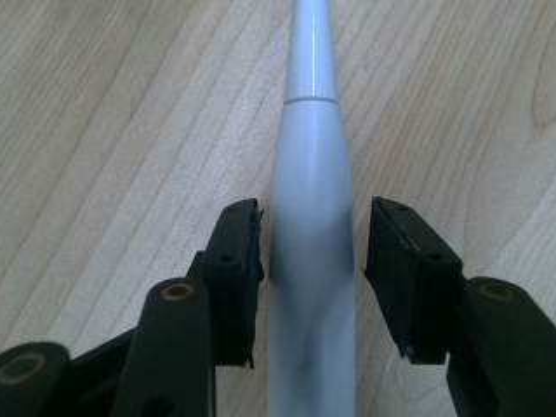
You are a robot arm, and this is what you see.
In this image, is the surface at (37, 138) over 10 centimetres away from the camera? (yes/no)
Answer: Yes
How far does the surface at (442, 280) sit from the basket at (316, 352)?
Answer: No basket visible
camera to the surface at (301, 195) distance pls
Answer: 9.1 centimetres
